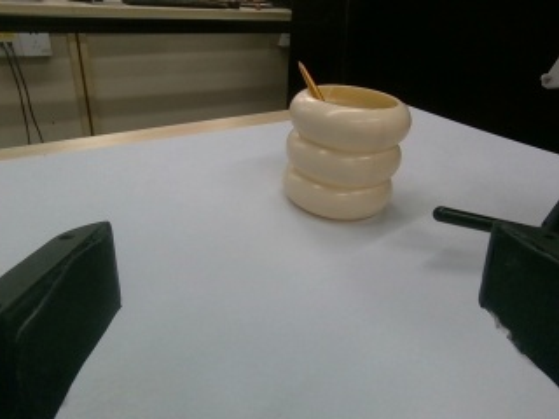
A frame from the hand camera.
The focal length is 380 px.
The ringed cup: how wide?
A: 22 mm B: 10 mm C: 98 mm D: 46 mm
-> C
How far away from the viewer does the ringed cup sit?
A: 161 mm B: 576 mm C: 1091 mm D: 305 mm
-> D
